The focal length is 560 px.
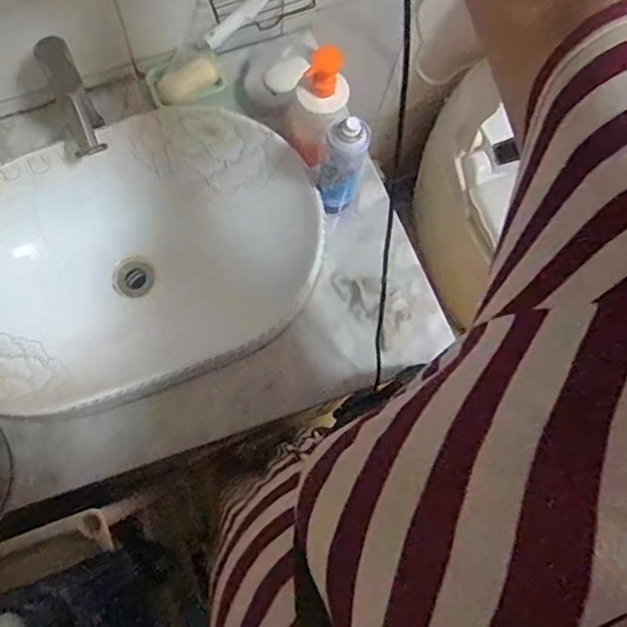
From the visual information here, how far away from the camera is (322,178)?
0.785 metres

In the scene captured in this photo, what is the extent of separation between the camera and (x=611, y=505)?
22.9cm

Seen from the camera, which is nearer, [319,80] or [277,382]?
[319,80]

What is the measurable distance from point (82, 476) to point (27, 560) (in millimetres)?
150

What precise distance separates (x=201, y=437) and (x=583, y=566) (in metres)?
0.617

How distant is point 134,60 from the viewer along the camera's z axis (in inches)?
33.01

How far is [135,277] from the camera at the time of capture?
864 mm

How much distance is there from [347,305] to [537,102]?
52.3 cm

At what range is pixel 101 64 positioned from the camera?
0.812 meters

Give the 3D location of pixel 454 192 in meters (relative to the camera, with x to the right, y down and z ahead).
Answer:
(0.296, -0.264, 1.248)

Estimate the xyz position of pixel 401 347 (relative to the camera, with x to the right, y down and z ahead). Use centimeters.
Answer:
(11.6, 4.5, 80.0)

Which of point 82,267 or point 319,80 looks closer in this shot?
point 319,80

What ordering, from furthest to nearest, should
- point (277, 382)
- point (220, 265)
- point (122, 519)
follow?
point (220, 265) → point (277, 382) → point (122, 519)

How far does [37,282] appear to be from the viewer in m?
0.807

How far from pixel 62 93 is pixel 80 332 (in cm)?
35.2

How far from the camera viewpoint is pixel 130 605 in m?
0.647

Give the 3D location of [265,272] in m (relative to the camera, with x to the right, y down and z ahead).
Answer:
(-0.077, -0.064, 0.854)

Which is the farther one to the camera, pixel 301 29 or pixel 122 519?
pixel 301 29

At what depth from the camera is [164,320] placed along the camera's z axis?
2.848 feet

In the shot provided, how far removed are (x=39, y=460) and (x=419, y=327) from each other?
0.545 metres

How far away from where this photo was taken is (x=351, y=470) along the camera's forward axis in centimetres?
36.7

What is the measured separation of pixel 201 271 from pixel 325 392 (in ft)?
0.893

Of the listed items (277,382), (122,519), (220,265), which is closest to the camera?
(122,519)
